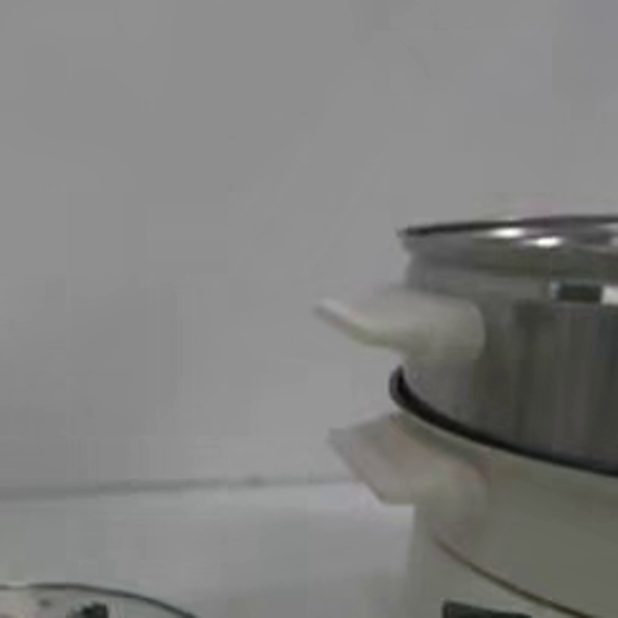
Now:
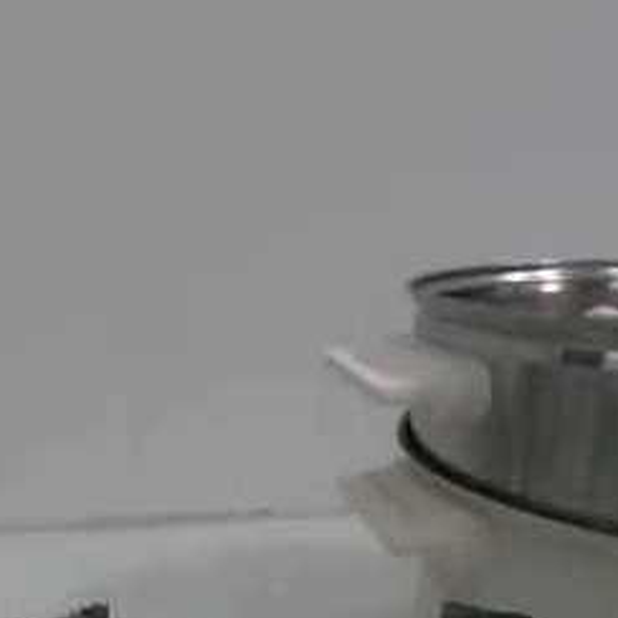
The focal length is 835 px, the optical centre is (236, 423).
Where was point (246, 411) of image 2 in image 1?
[239, 376]
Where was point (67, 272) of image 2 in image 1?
[56, 234]
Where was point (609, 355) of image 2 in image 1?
[606, 290]
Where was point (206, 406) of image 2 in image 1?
[198, 371]
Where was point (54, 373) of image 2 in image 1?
[44, 337]
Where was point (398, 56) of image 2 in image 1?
[394, 13]
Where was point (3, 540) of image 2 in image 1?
out of view
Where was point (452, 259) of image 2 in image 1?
[447, 221]
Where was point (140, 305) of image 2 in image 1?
[131, 268]
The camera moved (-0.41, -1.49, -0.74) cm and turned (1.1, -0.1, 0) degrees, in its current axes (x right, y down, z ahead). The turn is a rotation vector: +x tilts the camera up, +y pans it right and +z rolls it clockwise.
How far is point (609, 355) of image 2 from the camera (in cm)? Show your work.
Same point in image 1: (606, 290)
Lens distortion: small
Without the rotation = (606, 290) rotated by (-1.1, 0.1, 0) degrees = (607, 306)
Shift in y = 306 − 355 = -49 px
Pixels from centre = 306 − 423 = -117 px
Depth = (focal length × move down − pixels from centre × move ahead) / shift = (835 × (-1.49) − (-117) × (-0.74)) / (-49) = (-1244.15 − 86.58) / (-49) = -1330.73 / (-49) = 27.2 cm
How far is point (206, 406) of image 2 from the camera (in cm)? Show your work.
Same point in image 1: (198, 371)
Lens distortion: small
Without the rotation = (198, 371) rotated by (-1.1, 0.1, 0) degrees = (199, 387)
Shift in y = 387 − 406 = -19 px
Pixels from centre = 387 − 423 = -36 px
Depth = (focal length × move down − pixels from centre × move ahead) / shift = (835 × (-1.49) − (-36) × (-0.74)) / (-19) = (-1244.15 − 26.64) / (-19) = -1270.79 / (-19) = 66.9 cm
